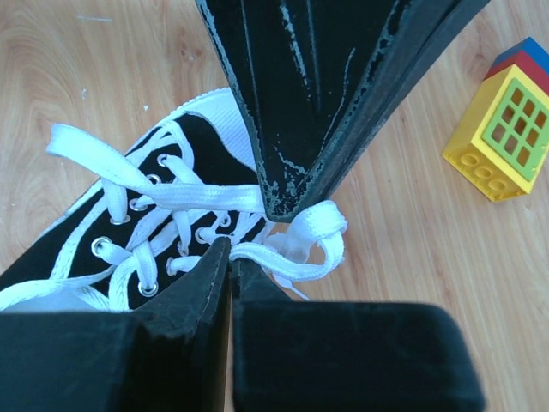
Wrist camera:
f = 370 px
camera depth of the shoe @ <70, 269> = 15cm
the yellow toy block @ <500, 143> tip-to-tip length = 10cm
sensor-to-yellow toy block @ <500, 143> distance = 29cm
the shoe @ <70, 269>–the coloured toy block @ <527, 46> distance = 40cm
